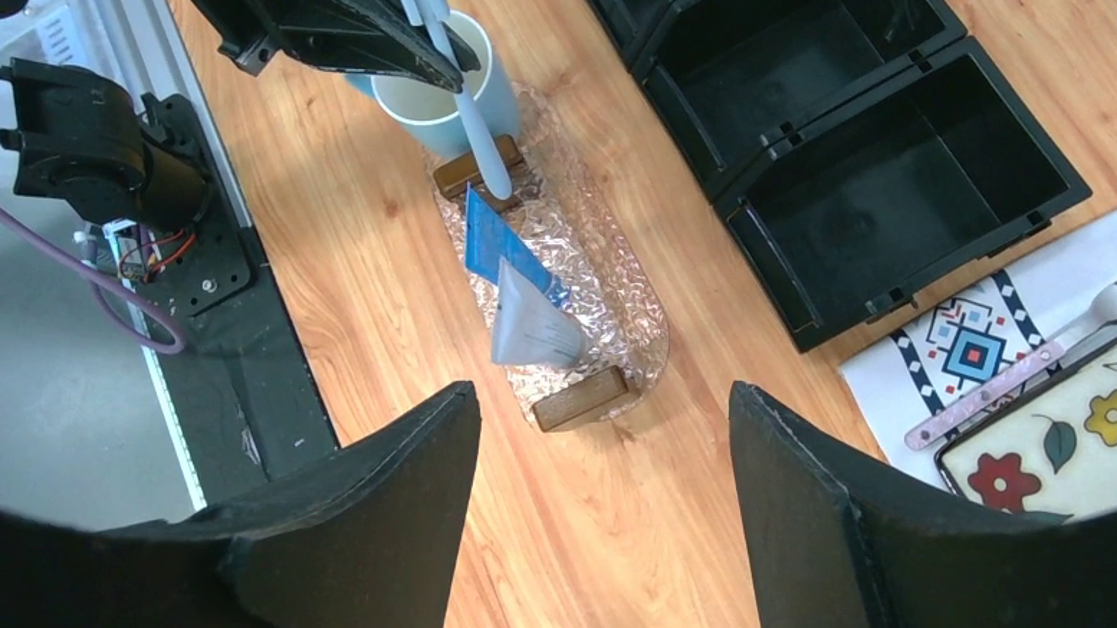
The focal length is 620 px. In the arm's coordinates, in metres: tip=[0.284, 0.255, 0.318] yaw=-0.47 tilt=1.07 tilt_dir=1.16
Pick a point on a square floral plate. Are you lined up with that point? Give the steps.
Square floral plate: pixel (1103, 441)
Going straight down, the gripper lands at: (651, 428)
Gap right in the image ≈ 0.286 m
Gap up in the image ≈ -0.013 m
Image right, in the arm's axes = (cos(yaw), sin(yaw)) = (cos(-0.47), sin(-0.47)) = (0.892, -0.453)
Image up, in the arm's axes = (-sin(yaw), cos(yaw)) = (0.453, 0.892)
Move = gap right * image right + gap up * image up = 0.286 * (0.892, -0.453) + (-0.013) * (0.453, 0.892) = (0.249, -0.141) m
Target = tip + move = (0.284, 0.255) + (0.249, -0.141) = (0.533, 0.114) m
Distance to move = sqrt(0.249^2 + (-0.141)^2) = 0.286 m
Lined up (within 0.02 m)? 0.286 >= 0.02, so no
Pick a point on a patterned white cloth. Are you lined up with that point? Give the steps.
Patterned white cloth: pixel (971, 335)
Going straight down, the gripper lands at: (651, 428)
Gap right in the image ≈ 0.218 m
Gap up in the image ≈ 0.058 m
Image right, in the arm's axes = (cos(yaw), sin(yaw)) = (cos(-0.47), sin(-0.47)) = (0.892, -0.453)
Image up, in the arm's axes = (-sin(yaw), cos(yaw)) = (0.453, 0.892)
Move = gap right * image right + gap up * image up = 0.218 * (0.892, -0.453) + 0.058 * (0.453, 0.892) = (0.221, -0.047) m
Target = tip + move = (0.284, 0.255) + (0.221, -0.047) = (0.505, 0.208) m
Distance to move = sqrt(0.221^2 + (-0.047)^2) = 0.226 m
Lined up (within 0.02 m)? 0.226 >= 0.02, so no
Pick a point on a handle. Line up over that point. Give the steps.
Handle: pixel (958, 413)
Going straight down, the gripper lands at: (651, 428)
Gap right in the image ≈ 0.203 m
Gap up in the image ≈ 0.007 m
Image right, in the arm's axes = (cos(yaw), sin(yaw)) = (cos(-0.47), sin(-0.47)) = (0.892, -0.453)
Image up, in the arm's axes = (-sin(yaw), cos(yaw)) = (0.453, 0.892)
Move = gap right * image right + gap up * image up = 0.203 * (0.892, -0.453) + 0.007 * (0.453, 0.892) = (0.184, -0.086) m
Target = tip + move = (0.284, 0.255) + (0.184, -0.086) = (0.468, 0.169) m
Distance to move = sqrt(0.184^2 + (-0.086)^2) = 0.203 m
Lined up already (within 0.02 m)? 0.203 >= 0.02, so no
